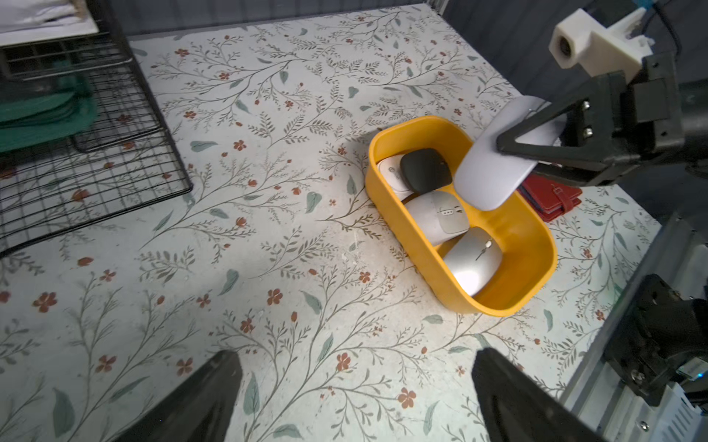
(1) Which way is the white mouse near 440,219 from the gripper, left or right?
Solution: Right.
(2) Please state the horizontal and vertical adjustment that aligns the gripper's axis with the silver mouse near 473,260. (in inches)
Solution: 5.8 inches right; 3.6 inches down.
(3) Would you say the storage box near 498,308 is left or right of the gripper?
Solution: Right.
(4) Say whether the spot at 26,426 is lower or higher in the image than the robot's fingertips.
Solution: Lower.
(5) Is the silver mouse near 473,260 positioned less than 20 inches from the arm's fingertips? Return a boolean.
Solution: True
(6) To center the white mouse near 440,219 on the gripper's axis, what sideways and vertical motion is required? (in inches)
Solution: 4.3 inches right; 2.0 inches down.
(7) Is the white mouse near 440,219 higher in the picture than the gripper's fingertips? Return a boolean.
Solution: True.
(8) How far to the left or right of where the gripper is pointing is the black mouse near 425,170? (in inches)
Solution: 3.7 inches right.
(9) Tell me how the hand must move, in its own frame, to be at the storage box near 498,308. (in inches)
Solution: 6.0 inches right; 4.3 inches down; 5.2 inches forward.
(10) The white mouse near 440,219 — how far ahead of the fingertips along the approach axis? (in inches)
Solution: 8.4 inches.
